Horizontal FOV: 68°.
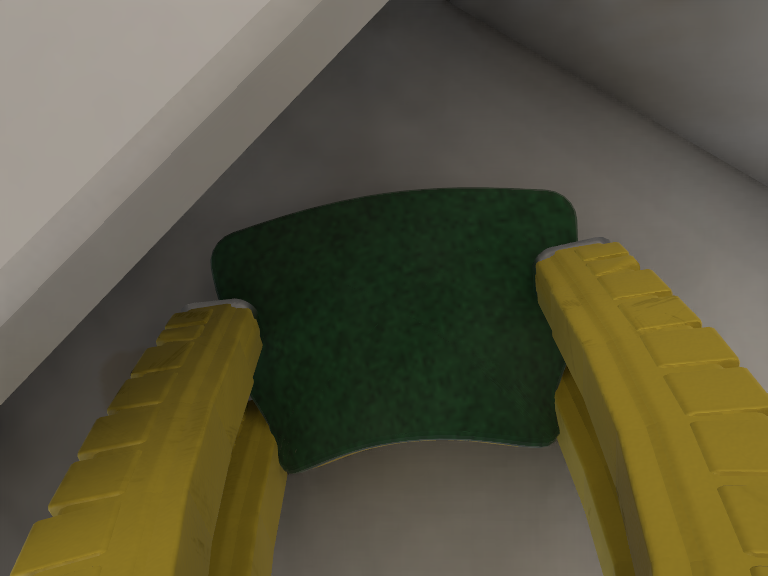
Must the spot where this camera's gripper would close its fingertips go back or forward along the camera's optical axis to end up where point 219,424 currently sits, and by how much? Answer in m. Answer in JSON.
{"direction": "back", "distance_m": 0.039}

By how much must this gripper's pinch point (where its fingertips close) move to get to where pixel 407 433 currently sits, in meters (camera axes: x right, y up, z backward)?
(0.000, -0.017, 0.013)

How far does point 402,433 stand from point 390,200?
60 millimetres

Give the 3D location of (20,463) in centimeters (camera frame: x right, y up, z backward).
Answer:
(-11.3, -5.5, -17.7)

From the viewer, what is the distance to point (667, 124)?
7.09 inches

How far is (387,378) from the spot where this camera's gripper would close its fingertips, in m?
0.011

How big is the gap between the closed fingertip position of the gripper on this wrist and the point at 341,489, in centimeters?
4.7

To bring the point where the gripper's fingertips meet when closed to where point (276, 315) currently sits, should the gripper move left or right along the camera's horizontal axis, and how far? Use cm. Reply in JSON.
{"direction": "left", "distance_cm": 3.3}

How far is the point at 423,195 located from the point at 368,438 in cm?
6.3

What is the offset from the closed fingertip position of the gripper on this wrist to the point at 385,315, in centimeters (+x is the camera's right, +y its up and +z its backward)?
(-0.5, 1.0, 0.4)

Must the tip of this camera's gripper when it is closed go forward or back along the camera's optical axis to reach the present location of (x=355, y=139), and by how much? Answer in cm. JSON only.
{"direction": "forward", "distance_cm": 5.0}

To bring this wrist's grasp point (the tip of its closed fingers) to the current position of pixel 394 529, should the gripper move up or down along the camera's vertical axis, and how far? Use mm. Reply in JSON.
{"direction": "down", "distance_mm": 50}

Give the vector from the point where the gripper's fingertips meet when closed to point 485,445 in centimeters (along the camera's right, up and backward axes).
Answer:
(2.4, -2.7, -1.5)

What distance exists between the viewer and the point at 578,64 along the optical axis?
186mm

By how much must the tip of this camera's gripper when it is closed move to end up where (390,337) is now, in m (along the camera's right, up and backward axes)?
(-0.004, 0.005, 0.006)

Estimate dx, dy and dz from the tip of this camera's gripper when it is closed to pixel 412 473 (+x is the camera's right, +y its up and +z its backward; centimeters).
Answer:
(0.3, -3.5, -1.6)

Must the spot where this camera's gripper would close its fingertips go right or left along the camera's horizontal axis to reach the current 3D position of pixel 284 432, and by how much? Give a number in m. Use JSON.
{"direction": "left", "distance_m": 0.030}

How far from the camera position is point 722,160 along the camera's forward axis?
17.7cm

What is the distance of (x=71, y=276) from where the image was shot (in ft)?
0.225

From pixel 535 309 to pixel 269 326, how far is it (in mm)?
67
